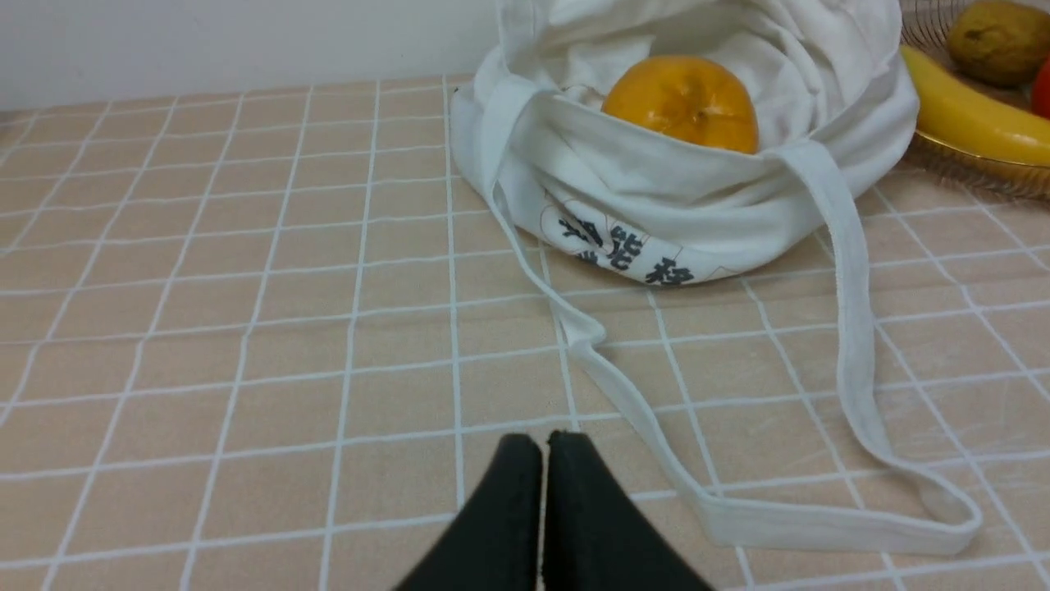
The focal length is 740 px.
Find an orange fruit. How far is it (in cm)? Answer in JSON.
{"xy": [681, 103], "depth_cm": 34.8}
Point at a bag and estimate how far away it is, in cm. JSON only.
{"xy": [657, 206], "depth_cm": 33.4}
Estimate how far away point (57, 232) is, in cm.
41.4
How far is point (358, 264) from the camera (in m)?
0.38
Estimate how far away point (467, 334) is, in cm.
34.2
